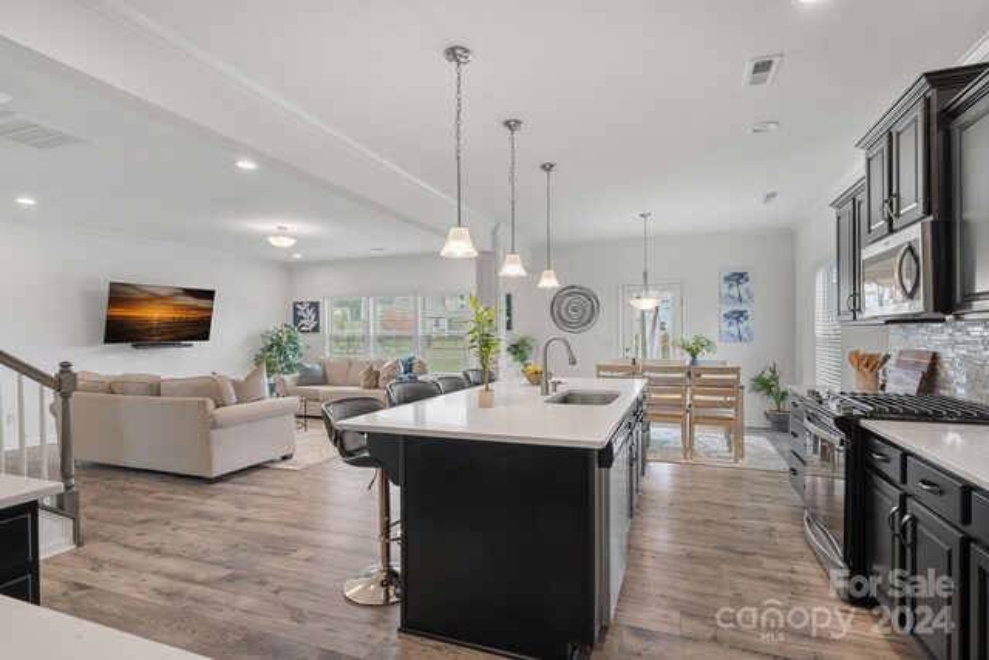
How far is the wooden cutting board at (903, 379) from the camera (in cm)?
328.1
